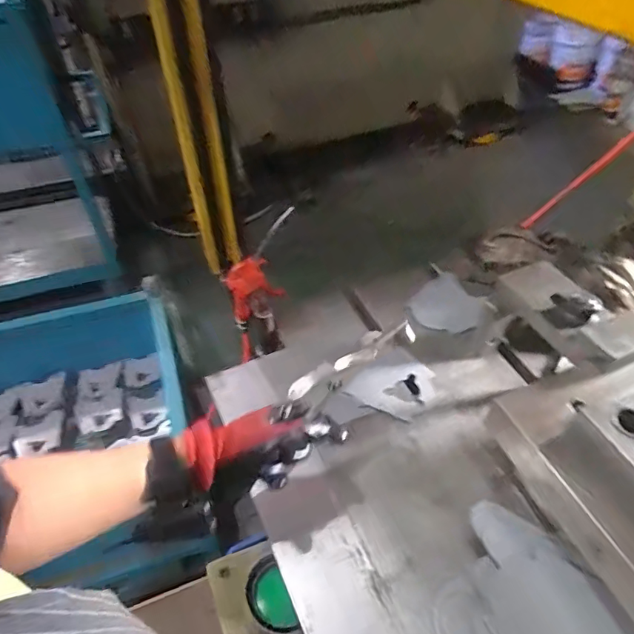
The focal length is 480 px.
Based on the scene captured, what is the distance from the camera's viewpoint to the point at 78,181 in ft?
7.542

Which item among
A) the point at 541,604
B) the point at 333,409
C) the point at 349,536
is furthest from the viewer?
the point at 333,409

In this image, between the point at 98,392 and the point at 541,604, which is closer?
the point at 541,604

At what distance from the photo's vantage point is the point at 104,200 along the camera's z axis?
2315mm

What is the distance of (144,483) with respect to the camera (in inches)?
16.92

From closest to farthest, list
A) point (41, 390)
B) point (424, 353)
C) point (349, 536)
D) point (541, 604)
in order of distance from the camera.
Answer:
point (541, 604)
point (349, 536)
point (424, 353)
point (41, 390)

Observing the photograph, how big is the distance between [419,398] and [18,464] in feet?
1.559

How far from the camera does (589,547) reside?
420 millimetres

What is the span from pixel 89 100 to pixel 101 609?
229.4cm

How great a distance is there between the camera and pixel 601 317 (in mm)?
565

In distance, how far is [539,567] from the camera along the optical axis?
17.68 inches

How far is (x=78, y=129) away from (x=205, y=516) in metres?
1.756

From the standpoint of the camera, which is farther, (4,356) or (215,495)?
(4,356)

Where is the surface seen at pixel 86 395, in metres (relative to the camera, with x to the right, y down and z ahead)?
(-0.756, 0.256, 1.589)

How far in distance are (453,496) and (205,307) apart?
1.394 metres

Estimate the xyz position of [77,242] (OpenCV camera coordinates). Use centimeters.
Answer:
(-112.8, -35.1, 228.2)

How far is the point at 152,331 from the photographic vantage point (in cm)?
165.2

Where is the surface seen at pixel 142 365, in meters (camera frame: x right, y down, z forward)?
(-0.579, 0.161, 1.608)

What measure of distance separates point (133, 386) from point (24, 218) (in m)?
1.295

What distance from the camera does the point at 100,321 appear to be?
5.330ft

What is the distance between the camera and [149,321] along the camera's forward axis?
1624mm

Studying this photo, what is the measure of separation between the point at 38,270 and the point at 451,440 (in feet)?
6.327
